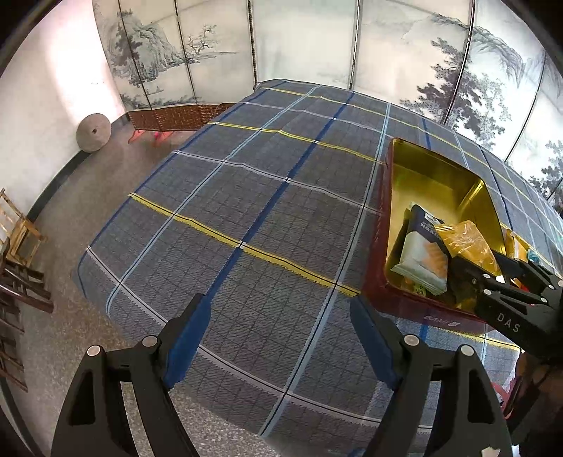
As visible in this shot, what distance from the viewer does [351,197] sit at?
0.827ft

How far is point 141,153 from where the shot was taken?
146.7 centimetres

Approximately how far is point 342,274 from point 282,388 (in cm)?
11.7

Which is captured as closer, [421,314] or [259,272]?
[421,314]

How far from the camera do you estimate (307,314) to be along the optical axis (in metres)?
0.179

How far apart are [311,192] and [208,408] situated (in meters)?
0.251

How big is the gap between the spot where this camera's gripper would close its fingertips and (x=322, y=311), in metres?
0.068

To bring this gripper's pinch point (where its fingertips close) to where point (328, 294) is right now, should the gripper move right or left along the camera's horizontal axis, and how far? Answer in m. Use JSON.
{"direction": "right", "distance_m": 0.043}

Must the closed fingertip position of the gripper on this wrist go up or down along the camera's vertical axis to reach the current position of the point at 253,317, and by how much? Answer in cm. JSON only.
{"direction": "down", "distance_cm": 3.2}

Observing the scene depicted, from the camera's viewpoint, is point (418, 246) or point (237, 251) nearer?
point (418, 246)

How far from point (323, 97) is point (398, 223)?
39.2 centimetres

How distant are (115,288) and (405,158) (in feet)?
1.374

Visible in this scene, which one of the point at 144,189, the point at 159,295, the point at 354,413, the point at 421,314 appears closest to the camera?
the point at 354,413

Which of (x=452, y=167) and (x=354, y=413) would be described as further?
(x=452, y=167)

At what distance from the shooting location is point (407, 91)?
0.685 meters

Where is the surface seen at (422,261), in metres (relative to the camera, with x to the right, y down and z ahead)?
(0.122, 0.019, 0.158)

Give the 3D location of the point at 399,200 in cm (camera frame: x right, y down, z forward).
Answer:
(15.4, -5.1, 25.0)

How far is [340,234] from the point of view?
22.3 centimetres

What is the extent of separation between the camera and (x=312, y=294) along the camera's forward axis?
7.42 inches

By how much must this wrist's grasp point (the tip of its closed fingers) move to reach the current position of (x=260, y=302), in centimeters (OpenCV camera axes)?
(-1.7, 2.1, 5.5)

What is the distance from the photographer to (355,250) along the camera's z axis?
21.2 cm

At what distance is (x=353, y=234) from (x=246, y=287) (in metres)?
0.123

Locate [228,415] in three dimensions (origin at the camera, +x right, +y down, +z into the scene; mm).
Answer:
(-42, 143, 129)

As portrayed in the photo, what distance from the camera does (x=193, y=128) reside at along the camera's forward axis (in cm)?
136.5

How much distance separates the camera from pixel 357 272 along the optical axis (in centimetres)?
19.9

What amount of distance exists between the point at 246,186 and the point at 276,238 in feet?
0.284

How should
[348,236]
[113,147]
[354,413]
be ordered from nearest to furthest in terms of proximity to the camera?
1. [354,413]
2. [348,236]
3. [113,147]
